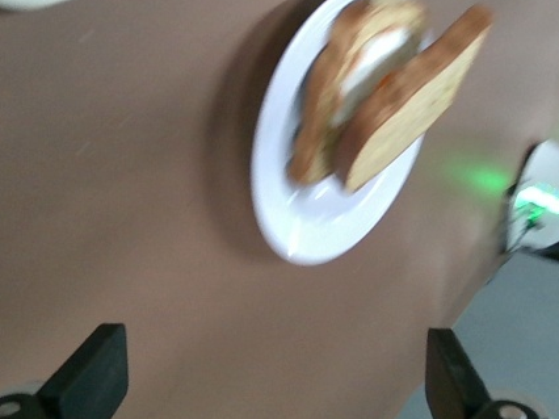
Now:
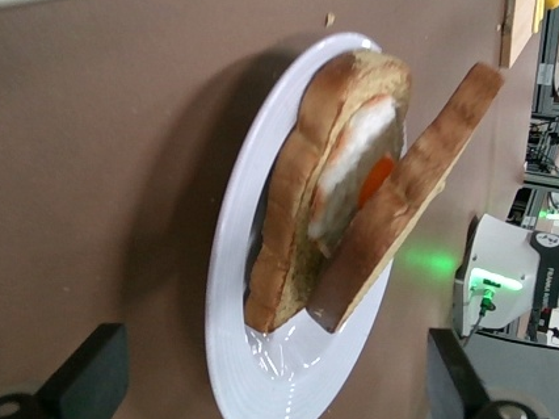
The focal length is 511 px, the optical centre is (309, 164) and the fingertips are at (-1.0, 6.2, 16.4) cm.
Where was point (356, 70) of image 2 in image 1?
[370, 8]
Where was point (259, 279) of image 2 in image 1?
[298, 150]
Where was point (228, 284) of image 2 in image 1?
[271, 145]
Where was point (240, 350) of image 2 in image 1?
[280, 194]
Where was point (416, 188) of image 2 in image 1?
[399, 94]
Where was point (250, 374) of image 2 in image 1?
[285, 209]
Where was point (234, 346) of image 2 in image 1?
[274, 186]
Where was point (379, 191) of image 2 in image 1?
[374, 95]
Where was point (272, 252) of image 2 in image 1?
[306, 132]
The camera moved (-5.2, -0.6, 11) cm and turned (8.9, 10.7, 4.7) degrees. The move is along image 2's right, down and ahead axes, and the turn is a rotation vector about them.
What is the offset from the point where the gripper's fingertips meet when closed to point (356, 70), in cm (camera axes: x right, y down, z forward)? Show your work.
Same point in image 1: (370, 8)
Lens distortion: small
Corrected for the turn = (370, 8) rotated by (-8.9, -10.7, -4.7) degrees = (264, 91)
Parallax in x = 264 − 356 = -92 px
Pixels from centre = 264 − 309 = -45 px
Depth = (focal length × move right − pixels from centre × move ahead) ÷ parallax = (511 × (-5.2) − (-45) × 11) ÷ (-92) = (-2657.2 − (-495)) ÷ (-92) = -2162.2 ÷ (-92) = 23.5 cm
Right of the camera = (x − centre x) × depth ÷ focal length = (356 − 309) × 23.5 ÷ 511 = 2.2 cm
Down from the camera = (y − centre y) × depth ÷ focal length = (70 − 164) × 23.5 ÷ 511 = -4.3 cm
Offset = (right, down, depth) − fingertips = (2.2, -4.3, 23.5) − (-1.0, 6.2, 16.4) = (3.2, -10.5, 7.1) cm
Between the fingers? no
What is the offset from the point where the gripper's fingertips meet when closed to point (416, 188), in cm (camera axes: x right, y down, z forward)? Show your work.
Same point in image 1: (399, 94)
Lens distortion: small
Corrected for the turn = (399, 94) rotated by (-8.9, -10.7, -4.7) degrees = (300, 171)
Parallax in x = 300 − 416 = -116 px
Pixels from centre = 300 − 309 = -9 px
Depth = (focal length × move right − pixels from centre × move ahead) ÷ parallax = (511 × (-5.2) − (-9) × 11) ÷ (-116) = (-2657.2 − (-99)) ÷ (-116) = -2558.2 ÷ (-116) = 22.1 cm
Right of the camera = (x − centre x) × depth ÷ focal length = (416 − 309) × 22.1 ÷ 511 = 4.6 cm
Down from the camera = (y − centre y) × depth ÷ focal length = (188 − 164) × 22.1 ÷ 511 = 1.0 cm
Offset = (right, down, depth) − fingertips = (4.6, 1.0, 22.1) − (-1.0, 6.2, 16.4) = (5.6, -5.2, 5.7) cm
Between the fingers? no
